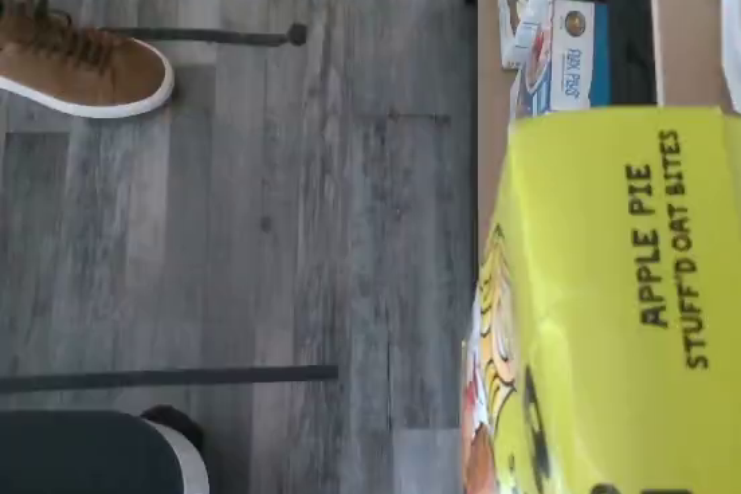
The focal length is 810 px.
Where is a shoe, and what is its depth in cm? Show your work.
Location: (82, 73)
Edges: (58, 111), (91, 29)
Size in pixels = √((91 - 58)² + (111 - 29)²) = 88 px
True size ≈ 11.4 cm
Depth = focal length · true size / size in pixels = 810 · 11.4 / 88 = 104.9 cm
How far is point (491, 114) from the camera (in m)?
1.044
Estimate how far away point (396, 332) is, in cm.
104.2
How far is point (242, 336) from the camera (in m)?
1.026
